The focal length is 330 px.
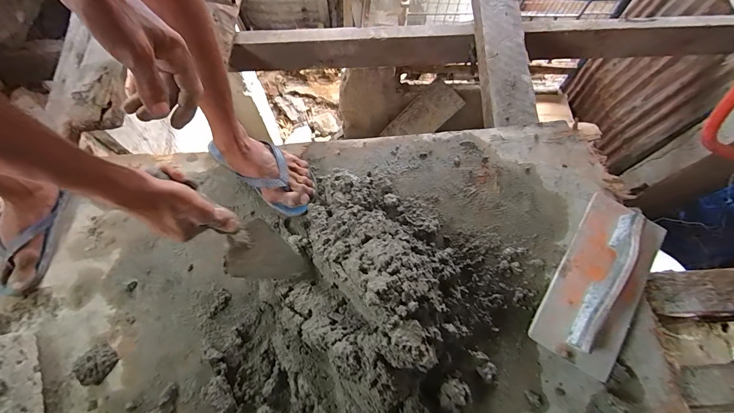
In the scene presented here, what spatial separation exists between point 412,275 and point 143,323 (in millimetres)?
448

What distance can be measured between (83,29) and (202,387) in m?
0.883

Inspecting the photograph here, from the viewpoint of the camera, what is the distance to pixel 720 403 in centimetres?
53.2

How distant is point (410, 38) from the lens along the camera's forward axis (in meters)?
0.856

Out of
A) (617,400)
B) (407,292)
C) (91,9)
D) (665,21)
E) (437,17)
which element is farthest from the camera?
(437,17)

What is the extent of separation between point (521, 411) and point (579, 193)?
381 mm

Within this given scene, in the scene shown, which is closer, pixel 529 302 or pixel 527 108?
pixel 529 302

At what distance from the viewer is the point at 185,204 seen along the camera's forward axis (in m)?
0.344

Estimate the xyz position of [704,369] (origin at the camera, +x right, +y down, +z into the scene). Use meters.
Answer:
(0.554, 0.268, 0.539)

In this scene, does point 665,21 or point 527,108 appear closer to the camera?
point 527,108

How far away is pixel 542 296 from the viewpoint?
54.7 centimetres

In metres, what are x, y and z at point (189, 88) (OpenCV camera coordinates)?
(-0.172, -0.115, 0.320)

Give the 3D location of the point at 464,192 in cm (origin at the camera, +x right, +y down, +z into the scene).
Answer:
(17.9, -2.6, 60.1)

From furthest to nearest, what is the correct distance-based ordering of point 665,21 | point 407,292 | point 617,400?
1. point 665,21
2. point 617,400
3. point 407,292

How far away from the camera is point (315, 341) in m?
0.463

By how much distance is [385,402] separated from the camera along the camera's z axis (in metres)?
0.446

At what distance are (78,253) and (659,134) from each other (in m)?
2.579

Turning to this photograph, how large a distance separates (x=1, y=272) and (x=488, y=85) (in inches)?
39.50

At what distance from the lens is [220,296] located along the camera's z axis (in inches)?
21.48

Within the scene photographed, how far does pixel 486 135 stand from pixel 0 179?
0.833 m

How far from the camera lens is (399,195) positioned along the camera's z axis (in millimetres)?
597

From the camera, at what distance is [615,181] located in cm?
61.4

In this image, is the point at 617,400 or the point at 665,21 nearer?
the point at 617,400
